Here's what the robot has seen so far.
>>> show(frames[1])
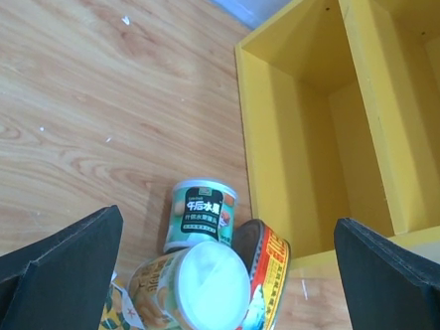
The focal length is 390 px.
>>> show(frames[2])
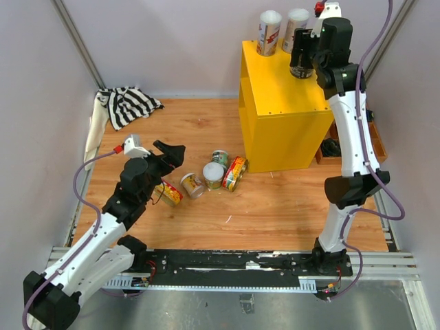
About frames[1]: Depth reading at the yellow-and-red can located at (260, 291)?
36.6 cm

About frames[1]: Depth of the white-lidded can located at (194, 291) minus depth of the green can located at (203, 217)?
-6.3 cm

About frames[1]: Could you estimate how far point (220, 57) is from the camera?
57.2 cm

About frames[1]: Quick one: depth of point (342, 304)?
56.2 cm

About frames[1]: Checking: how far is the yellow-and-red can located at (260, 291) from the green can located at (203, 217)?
9.0 cm

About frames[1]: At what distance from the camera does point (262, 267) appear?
38.1 cm

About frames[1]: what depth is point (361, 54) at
43.0 cm

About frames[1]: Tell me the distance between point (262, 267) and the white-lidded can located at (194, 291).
10.3 cm

